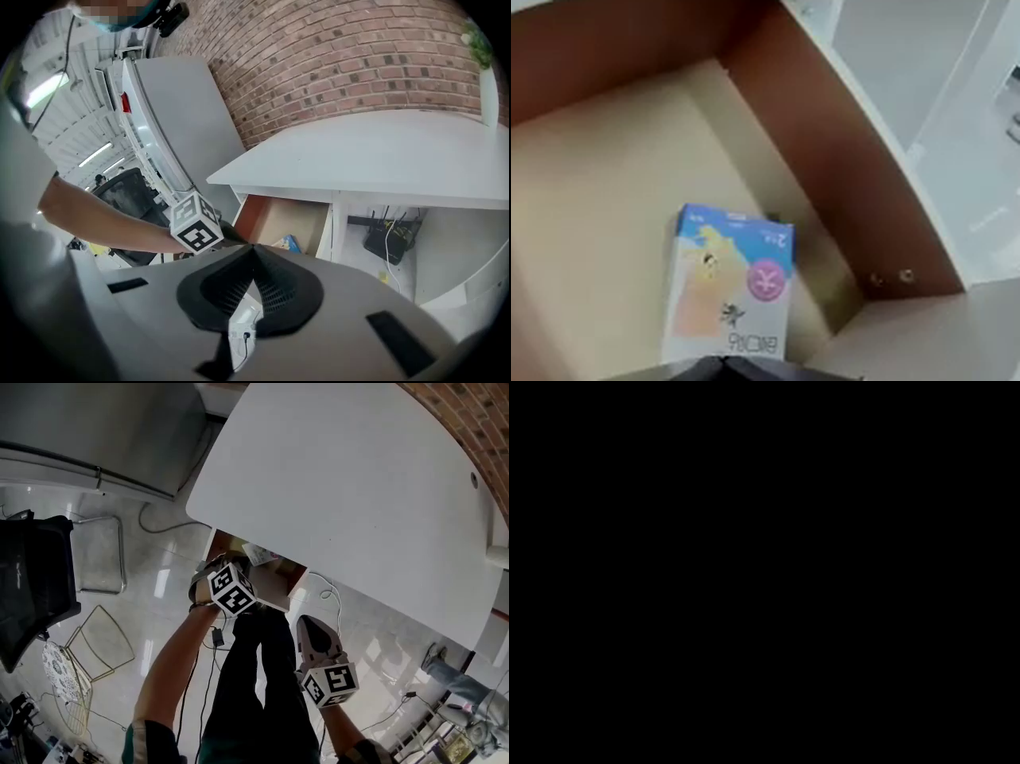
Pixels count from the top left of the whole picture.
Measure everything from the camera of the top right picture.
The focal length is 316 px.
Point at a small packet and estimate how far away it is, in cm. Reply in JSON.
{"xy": [734, 281], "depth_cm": 21.2}
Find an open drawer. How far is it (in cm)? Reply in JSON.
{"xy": [564, 233], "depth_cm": 20.3}
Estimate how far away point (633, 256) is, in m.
0.214
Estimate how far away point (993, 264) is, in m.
0.976
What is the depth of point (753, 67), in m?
0.257
